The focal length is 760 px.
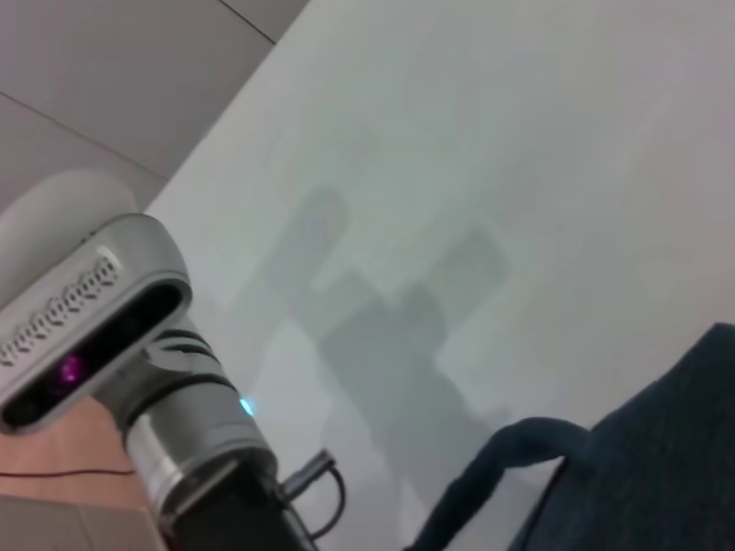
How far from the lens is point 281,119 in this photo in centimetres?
66.5

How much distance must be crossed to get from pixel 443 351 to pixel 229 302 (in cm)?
21.7

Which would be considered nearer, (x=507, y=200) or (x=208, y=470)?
(x=208, y=470)

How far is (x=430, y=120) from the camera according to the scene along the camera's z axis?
0.553 m

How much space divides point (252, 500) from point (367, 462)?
176 millimetres

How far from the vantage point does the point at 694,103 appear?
429 mm

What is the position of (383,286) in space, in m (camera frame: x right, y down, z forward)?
(0.011, 0.007, 0.523)

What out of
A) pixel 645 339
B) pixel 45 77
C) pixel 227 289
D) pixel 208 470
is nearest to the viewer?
pixel 208 470

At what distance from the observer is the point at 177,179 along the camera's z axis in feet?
2.395

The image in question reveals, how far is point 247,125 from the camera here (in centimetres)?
69.1

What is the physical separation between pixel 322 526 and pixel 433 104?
304 mm

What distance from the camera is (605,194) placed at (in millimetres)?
443

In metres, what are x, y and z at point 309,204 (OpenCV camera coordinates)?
(-0.046, -0.056, 0.601)

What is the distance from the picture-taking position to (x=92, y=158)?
54.48 inches

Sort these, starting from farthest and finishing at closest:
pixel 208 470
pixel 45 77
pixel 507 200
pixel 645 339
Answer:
1. pixel 45 77
2. pixel 507 200
3. pixel 645 339
4. pixel 208 470

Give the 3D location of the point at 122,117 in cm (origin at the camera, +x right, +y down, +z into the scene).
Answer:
(-43.0, -27.8, 135.3)

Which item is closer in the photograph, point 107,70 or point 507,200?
point 507,200

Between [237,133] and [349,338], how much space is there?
267mm

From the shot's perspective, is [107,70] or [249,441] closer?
[249,441]

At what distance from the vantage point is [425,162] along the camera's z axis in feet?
1.775

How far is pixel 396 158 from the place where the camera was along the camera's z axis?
0.560m

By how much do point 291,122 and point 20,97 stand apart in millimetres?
795

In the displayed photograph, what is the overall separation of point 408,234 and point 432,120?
9.0 centimetres
